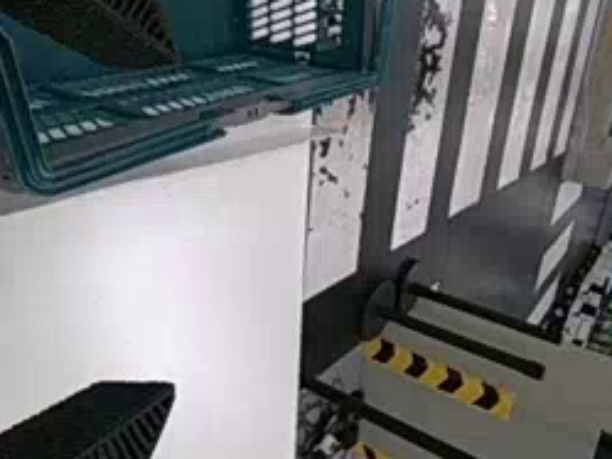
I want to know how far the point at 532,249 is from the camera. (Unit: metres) 5.752 metres.
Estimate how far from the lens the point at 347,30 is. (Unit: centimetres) 43.9 centimetres.
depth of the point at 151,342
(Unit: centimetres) 54.1 centimetres.
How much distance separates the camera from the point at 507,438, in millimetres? 2406 millimetres.
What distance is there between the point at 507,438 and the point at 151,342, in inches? 91.9 inches.
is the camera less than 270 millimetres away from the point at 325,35 No.
